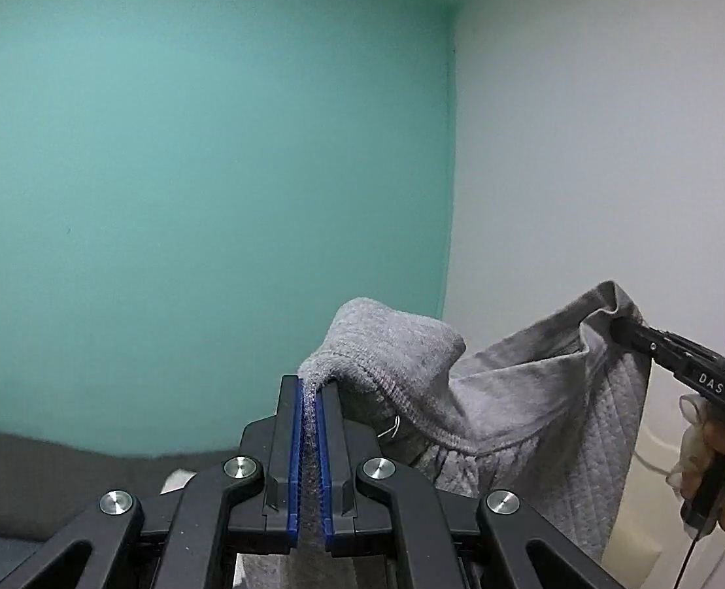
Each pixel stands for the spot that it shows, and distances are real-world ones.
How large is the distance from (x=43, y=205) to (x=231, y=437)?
3.400 feet

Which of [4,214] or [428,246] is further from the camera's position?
[428,246]

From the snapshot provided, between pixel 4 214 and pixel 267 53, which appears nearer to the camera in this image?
pixel 4 214

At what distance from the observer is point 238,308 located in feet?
4.319

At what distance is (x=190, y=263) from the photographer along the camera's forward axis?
1.213 metres

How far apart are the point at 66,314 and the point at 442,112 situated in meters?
1.694

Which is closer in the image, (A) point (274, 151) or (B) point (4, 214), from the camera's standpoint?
(B) point (4, 214)

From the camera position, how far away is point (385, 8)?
145.3cm

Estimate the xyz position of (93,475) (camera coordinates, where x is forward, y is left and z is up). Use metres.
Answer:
(0.941, 0.798, -0.575)

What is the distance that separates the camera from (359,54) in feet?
4.671

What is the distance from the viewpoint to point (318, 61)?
4.397 ft

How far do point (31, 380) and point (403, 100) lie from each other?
1768mm

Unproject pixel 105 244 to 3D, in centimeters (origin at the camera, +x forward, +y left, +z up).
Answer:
(105.9, 79.1, 15.1)

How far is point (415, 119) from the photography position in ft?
5.204

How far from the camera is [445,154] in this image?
168.5 centimetres

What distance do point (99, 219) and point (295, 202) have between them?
673 mm

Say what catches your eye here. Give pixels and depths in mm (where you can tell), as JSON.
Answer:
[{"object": "dark grey long pillow", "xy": [43, 481], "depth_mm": 812}, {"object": "soft grey knitted garment", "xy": [520, 421]}]

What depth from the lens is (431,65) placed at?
1.607m
